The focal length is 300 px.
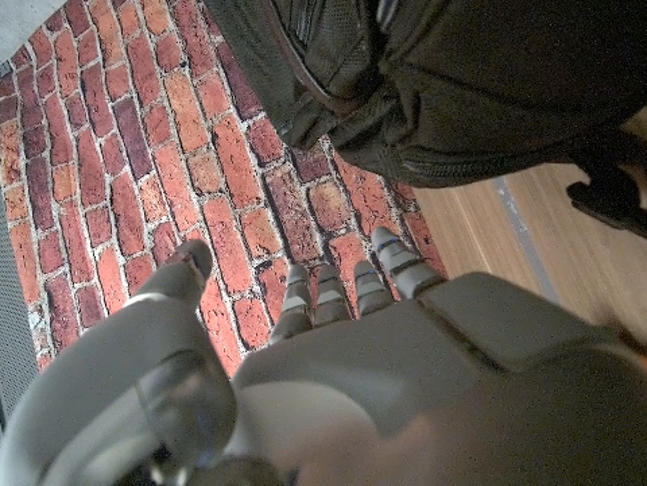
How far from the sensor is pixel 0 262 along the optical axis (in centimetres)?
111.3

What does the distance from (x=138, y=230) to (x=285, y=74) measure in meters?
0.50

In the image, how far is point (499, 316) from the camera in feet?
0.23

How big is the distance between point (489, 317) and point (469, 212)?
328mm

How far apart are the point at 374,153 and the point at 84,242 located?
2.204 feet

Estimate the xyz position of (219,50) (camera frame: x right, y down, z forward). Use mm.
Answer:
(-228, -381, 631)

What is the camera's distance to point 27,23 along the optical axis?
81.1 cm

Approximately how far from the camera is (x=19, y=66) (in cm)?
73.3

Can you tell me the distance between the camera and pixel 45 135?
0.67 metres

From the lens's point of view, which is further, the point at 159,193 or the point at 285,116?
the point at 159,193

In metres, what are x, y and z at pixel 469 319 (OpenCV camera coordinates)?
(0.032, 0.016, 0.071)

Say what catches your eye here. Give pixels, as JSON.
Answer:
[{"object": "backpack", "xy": [467, 81]}]

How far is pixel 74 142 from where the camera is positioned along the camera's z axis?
65.7 centimetres

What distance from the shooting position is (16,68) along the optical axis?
734mm

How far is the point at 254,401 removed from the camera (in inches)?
2.60

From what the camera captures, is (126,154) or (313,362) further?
(126,154)

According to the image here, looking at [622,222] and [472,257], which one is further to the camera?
[472,257]

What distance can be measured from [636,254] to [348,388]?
0.20 meters
